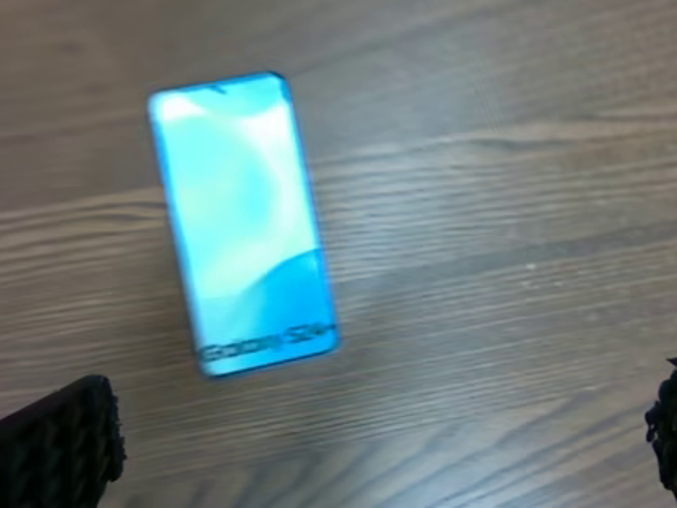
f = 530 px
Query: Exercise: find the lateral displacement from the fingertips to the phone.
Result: 7.2 cm left
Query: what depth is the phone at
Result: 28.4 cm
